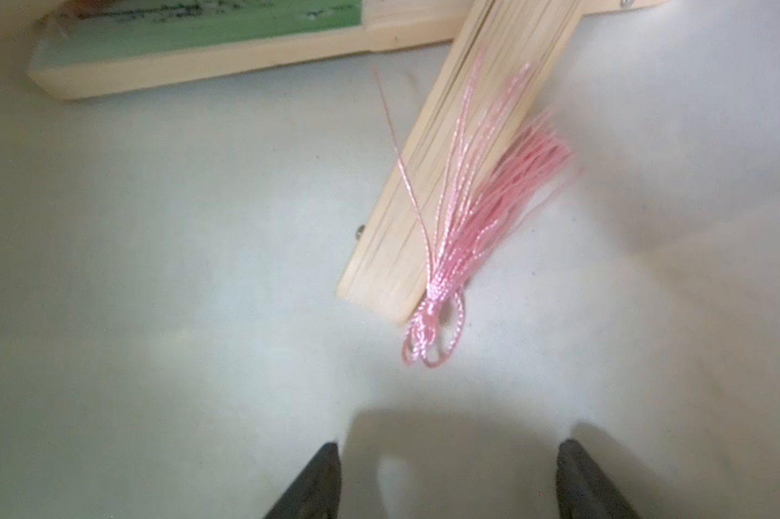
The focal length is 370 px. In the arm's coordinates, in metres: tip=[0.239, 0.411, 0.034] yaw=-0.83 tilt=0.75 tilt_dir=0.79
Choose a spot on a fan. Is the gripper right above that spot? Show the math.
Fan: pixel (466, 106)
Going straight down, the gripper lands at: (438, 461)
Error right in the image ≈ 0.009 m
Error up in the image ≈ 0.090 m
Image right, in the arm's axes = (cos(yaw), sin(yaw)) = (cos(-0.83), sin(-0.83)) = (0.675, -0.738)
Image up, in the arm's axes = (-sin(yaw), cos(yaw)) = (0.738, 0.675)
Move = error right * image right + error up * image up = 0.009 * (0.675, -0.738) + 0.090 * (0.738, 0.675) = (0.072, 0.054) m
New position = tip + move = (0.239, 0.411) + (0.072, 0.054) = (0.311, 0.465) m
Distance to move = sqrt(0.072^2 + 0.054^2) = 0.090 m
Lined up (within 0.02 m)? 0.090 >= 0.02, so no
